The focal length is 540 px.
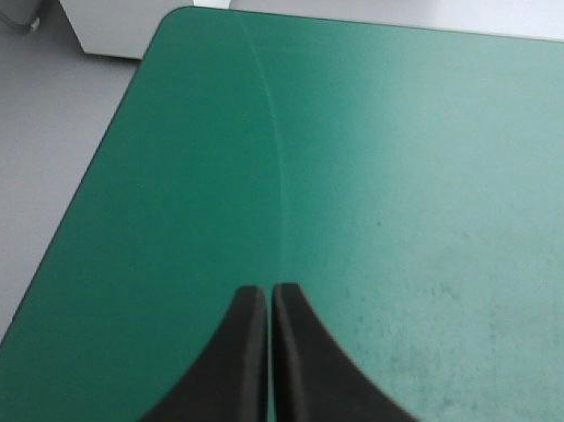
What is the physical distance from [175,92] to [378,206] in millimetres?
199

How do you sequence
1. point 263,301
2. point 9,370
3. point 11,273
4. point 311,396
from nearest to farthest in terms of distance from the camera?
point 311,396 → point 263,301 → point 9,370 → point 11,273

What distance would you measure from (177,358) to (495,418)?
205 mm

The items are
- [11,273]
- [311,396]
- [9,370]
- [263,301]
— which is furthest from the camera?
[11,273]

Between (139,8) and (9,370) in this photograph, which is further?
(139,8)

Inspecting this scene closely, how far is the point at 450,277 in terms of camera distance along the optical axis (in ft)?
1.281

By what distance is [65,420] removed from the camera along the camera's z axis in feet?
1.136

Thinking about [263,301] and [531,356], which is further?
[531,356]

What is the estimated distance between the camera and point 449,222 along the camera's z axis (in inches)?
16.10

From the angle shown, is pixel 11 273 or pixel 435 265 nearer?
pixel 435 265

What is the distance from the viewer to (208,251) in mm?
395

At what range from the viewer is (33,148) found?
4.725 feet

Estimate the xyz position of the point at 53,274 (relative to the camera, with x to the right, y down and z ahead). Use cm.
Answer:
(-16.4, 4.6, 38.8)

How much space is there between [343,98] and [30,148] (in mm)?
1226

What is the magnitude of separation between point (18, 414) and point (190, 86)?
0.917 feet

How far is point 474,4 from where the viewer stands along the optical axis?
1532 millimetres

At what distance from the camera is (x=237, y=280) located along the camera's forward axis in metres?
0.384

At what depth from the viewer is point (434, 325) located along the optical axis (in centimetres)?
37.7

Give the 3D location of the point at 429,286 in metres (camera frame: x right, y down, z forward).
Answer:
(0.103, 0.053, 0.387)

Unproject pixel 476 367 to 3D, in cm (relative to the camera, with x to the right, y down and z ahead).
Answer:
(12.7, 10.2, 36.6)

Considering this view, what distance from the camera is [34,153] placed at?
1432mm

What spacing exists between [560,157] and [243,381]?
0.433m

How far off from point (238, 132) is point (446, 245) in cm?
18.4
